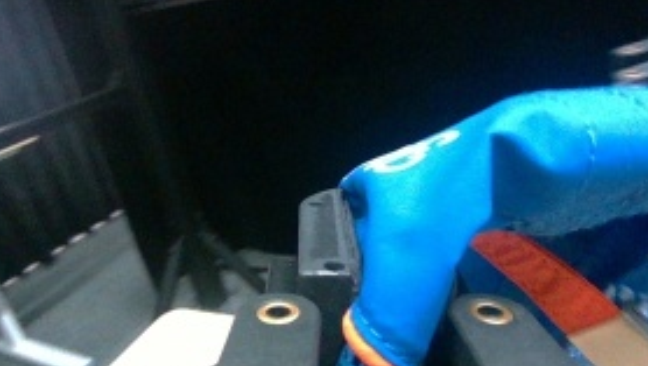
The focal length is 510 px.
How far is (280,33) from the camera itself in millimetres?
1289

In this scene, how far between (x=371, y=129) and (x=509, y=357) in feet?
4.125

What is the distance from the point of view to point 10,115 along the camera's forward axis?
6.956 ft

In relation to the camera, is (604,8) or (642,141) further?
(604,8)

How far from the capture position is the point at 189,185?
60.40 inches

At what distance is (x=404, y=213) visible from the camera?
0.080m

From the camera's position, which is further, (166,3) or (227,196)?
(227,196)

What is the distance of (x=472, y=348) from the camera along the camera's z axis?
0.066 meters

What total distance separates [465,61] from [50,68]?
6.277 ft

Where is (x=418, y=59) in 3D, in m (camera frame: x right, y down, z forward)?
(0.215, -0.281, 1.189)

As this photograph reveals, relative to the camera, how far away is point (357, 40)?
122.5 centimetres

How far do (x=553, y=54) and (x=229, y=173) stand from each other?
92.9 centimetres

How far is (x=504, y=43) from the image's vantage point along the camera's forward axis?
110.8 cm

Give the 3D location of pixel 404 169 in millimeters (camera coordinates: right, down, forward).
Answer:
(13, -2, 83)

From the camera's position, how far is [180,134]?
1543 mm

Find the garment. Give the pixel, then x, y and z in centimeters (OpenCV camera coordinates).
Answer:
(465, 187), at (2.2, 0.1, 7.9)

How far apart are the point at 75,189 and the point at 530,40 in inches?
80.72
